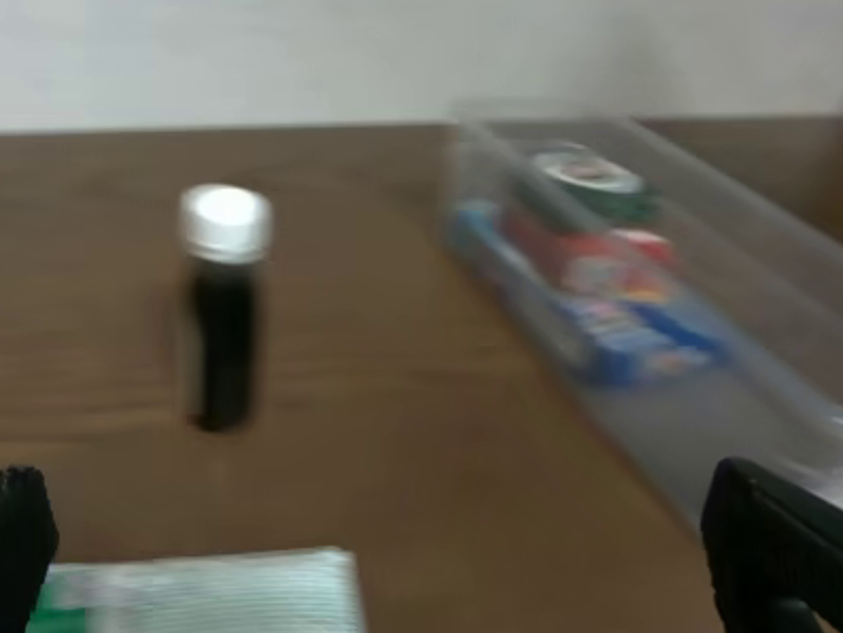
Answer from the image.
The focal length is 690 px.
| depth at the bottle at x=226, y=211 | 0.28 m |
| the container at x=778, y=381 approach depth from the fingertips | 0.15 m |
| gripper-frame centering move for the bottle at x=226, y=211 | left 0.05 m; down 0.04 m |
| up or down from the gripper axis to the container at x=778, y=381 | down |
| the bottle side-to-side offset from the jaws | left 0.05 m |
